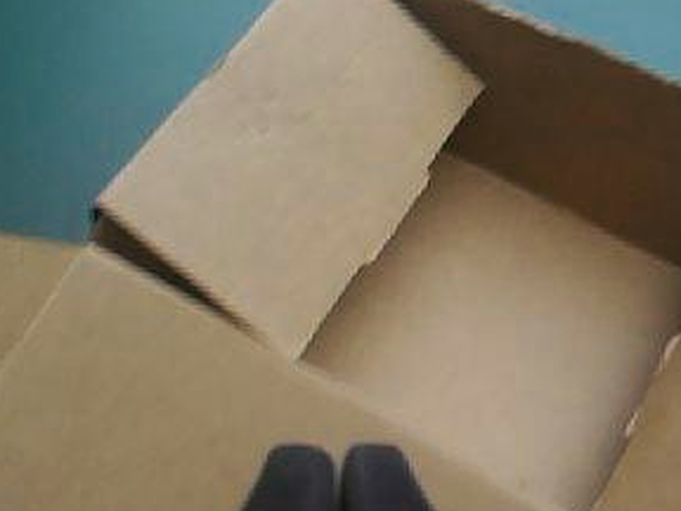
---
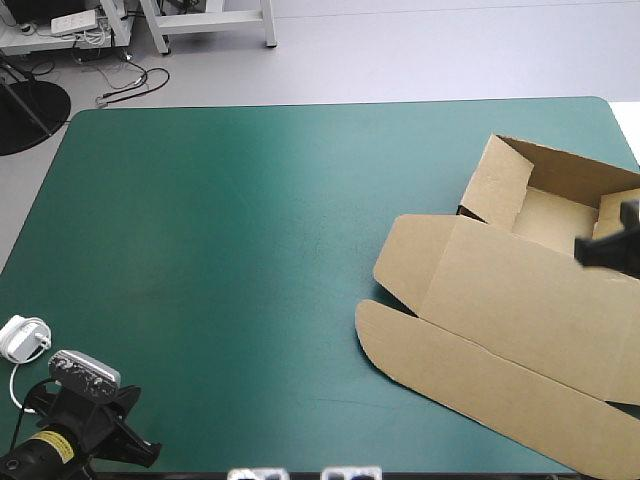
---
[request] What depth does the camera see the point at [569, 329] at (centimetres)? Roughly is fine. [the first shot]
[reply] approximately 54 cm
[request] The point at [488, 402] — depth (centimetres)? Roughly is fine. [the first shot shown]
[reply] approximately 51 cm
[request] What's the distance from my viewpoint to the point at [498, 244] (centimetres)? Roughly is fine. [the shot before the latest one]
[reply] approximately 56 cm
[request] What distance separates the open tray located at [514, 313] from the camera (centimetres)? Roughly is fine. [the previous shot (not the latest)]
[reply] approximately 54 cm
